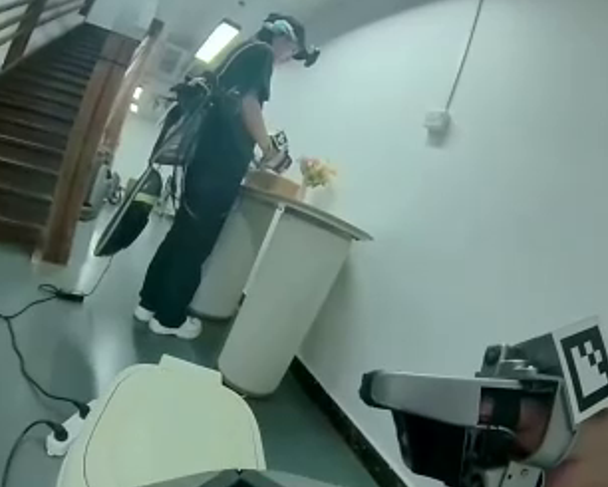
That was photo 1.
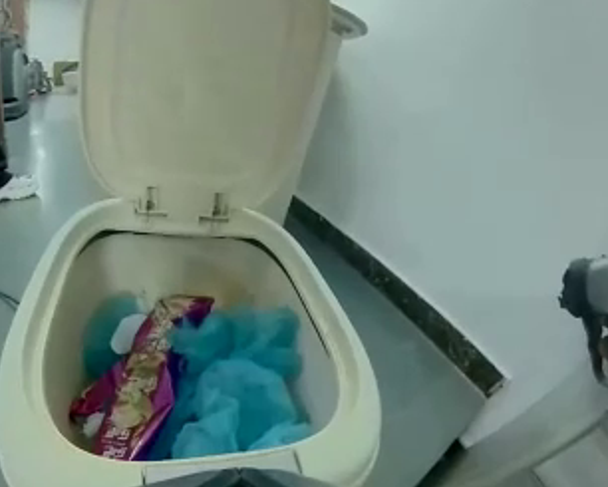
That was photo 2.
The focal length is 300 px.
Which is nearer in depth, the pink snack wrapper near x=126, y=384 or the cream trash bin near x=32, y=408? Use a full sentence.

Of the pink snack wrapper near x=126, y=384 and the cream trash bin near x=32, y=408, nearest the camera position is the cream trash bin.

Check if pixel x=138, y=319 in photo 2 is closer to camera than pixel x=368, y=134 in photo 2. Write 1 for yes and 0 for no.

1

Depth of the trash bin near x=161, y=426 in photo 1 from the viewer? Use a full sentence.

From where the picture was taken, the trash bin near x=161, y=426 in photo 1 is about 0.27 metres away.

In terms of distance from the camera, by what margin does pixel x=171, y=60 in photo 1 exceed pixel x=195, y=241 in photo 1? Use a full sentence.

The distance from the camera to pixel x=171, y=60 in photo 1 exceeds that to pixel x=195, y=241 in photo 1 by 2.91 metres.

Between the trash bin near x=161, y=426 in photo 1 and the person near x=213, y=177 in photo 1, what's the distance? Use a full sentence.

Taking depth into account, the trash bin near x=161, y=426 in photo 1 and the person near x=213, y=177 in photo 1 are 1.05 metres apart.

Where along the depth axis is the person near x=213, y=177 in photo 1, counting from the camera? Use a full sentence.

The range from the camera to the person near x=213, y=177 in photo 1 is 1.18 metres.

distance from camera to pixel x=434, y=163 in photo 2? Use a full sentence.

The depth of pixel x=434, y=163 in photo 2 is 0.97 metres.

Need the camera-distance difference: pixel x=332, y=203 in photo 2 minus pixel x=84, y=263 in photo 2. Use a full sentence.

Pixel x=332, y=203 in photo 2 is more remote from the camera than pixel x=84, y=263 in photo 2 by 1.05 metres.

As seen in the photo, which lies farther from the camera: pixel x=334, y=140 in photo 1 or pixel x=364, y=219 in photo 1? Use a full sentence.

Of pixel x=334, y=140 in photo 1 and pixel x=364, y=219 in photo 1, the more distant from the viewpoint is pixel x=334, y=140 in photo 1.

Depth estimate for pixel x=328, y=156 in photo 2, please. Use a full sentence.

Pixel x=328, y=156 in photo 2 appears at a camera distance of 1.27 metres.

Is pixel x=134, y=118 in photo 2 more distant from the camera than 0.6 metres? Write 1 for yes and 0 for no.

0

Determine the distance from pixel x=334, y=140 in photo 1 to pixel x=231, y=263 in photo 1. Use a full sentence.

A string stretched from pixel x=334, y=140 in photo 1 to pixel x=231, y=263 in photo 1 would measure 0.97 metres.

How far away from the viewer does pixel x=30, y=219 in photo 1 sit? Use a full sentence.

The z-distance from the camera to pixel x=30, y=219 in photo 1 is 1.42 metres.

